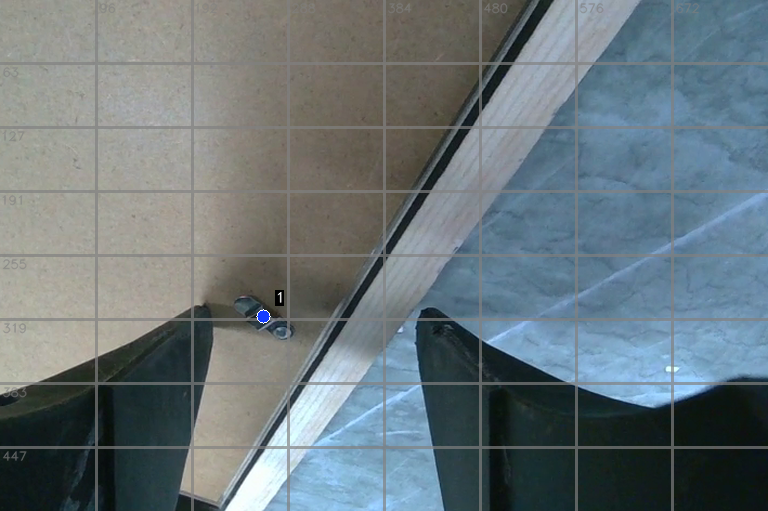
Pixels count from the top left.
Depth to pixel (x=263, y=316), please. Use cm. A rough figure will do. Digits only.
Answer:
16
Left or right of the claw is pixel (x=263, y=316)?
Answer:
left
